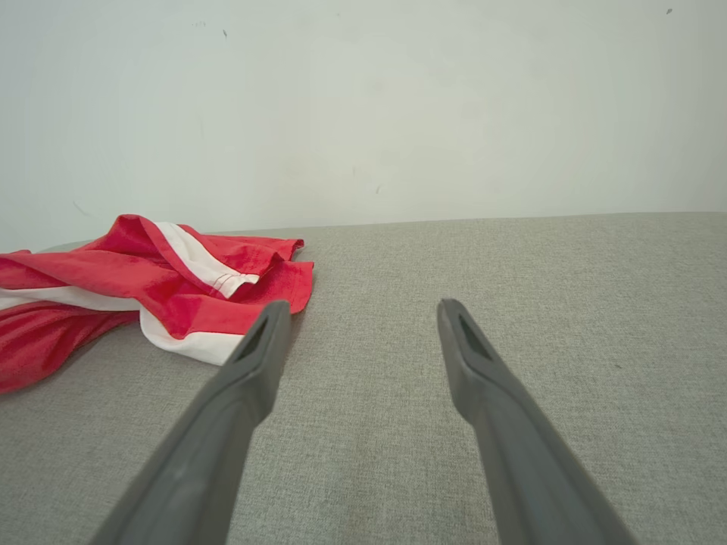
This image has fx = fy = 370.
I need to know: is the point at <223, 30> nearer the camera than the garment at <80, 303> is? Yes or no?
No
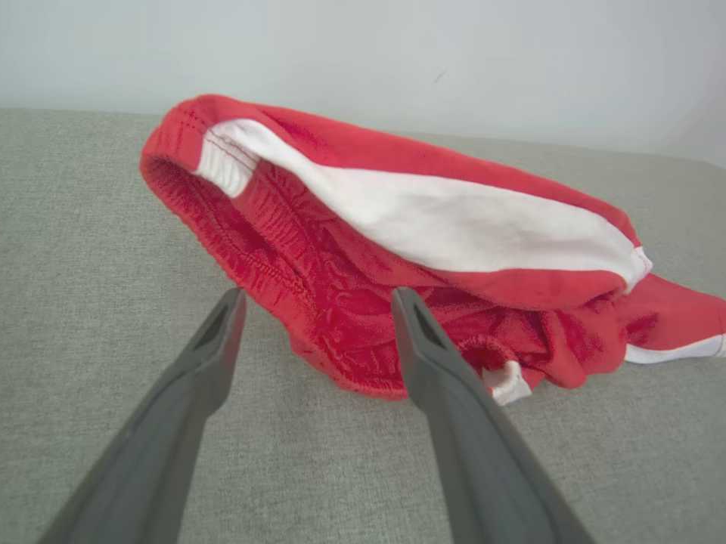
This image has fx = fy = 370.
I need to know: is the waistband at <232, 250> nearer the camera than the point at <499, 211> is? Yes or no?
Yes
